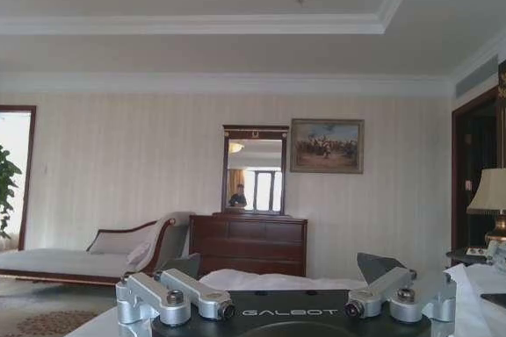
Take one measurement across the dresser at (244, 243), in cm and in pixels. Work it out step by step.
Actual size ≈ 114.7 cm
Edges: (189, 243), (305, 245)
Apparent size = √((305 − 189)² + (245 − 243)²) = 116 px
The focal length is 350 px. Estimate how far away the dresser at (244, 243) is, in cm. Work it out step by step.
Distance = focal length × actual size / apparent size = 350 × 114.7 / 116 = 346.1 cm
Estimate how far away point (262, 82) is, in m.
4.009
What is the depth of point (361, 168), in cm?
385.0
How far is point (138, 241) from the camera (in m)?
3.829
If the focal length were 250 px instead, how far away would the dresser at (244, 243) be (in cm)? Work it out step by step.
Distance = focal length × actual size / apparent size = 250 × 114.7 / 116 = 247.2 cm
